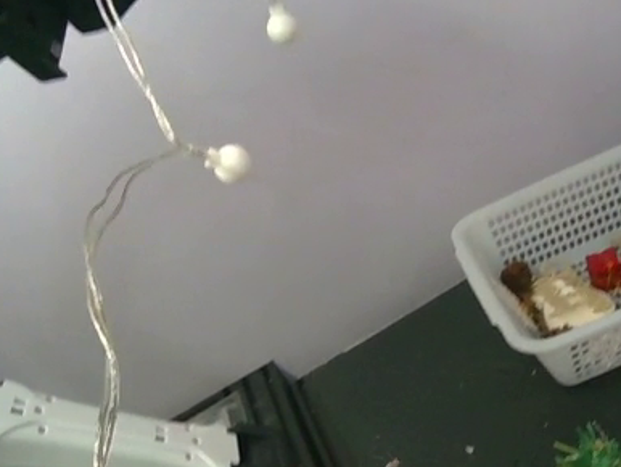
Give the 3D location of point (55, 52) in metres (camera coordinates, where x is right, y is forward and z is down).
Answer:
(-0.121, 0.324, -0.086)

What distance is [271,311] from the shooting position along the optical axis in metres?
0.850

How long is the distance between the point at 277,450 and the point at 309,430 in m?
0.196

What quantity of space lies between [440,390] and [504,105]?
38.9cm

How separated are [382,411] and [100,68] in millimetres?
477

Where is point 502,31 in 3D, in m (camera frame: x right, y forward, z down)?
(0.243, 0.790, -0.253)

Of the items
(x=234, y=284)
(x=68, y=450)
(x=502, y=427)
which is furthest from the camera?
(x=234, y=284)

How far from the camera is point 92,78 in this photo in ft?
2.271

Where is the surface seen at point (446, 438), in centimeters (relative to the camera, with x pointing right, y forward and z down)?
(14.2, 63.3, 21.5)

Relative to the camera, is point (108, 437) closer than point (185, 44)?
Yes

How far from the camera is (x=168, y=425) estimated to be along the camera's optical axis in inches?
20.44

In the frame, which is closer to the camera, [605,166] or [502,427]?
[502,427]

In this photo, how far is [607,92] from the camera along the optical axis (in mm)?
863

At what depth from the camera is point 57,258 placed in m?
0.751

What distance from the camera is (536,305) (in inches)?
27.49

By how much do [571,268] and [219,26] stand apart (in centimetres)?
49.1

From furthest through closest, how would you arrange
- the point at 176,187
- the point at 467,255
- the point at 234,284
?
the point at 234,284 → the point at 176,187 → the point at 467,255

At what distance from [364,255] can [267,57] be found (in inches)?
11.22

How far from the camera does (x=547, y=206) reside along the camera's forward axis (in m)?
0.747

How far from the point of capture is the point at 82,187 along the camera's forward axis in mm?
730

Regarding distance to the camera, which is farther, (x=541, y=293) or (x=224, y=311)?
(x=224, y=311)

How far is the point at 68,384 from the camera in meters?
0.810

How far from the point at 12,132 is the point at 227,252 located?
0.264 m
